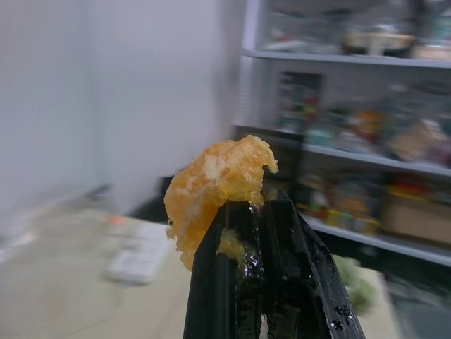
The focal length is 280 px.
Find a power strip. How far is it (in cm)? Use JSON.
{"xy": [137, 264], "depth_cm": 54.5}
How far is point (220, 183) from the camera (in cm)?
8.8
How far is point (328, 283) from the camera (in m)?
0.06
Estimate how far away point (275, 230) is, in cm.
7.0
